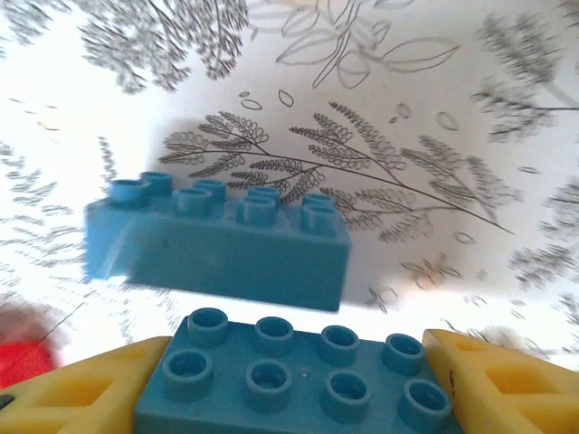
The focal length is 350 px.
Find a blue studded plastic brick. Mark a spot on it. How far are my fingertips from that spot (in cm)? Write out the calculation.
Where the fingertips would meet: pixel (296, 351), depth ≈ 9.3 cm
Blue studded plastic brick: pixel (226, 377), depth ≈ 7.4 cm
Forward = object depth − fingertip depth = 7.4 − 9.3 = -1.9 cm
Right of the fingertips ≈ -1.5 cm
Down from the fingertips ≈ -0.2 cm
Distance = √(forward² + right² + down²) = √((-1.9)² + (-1.5)² + (-0.2)²) = 2.4 cm
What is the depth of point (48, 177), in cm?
11.2
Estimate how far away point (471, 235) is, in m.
0.11
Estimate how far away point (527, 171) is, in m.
0.11
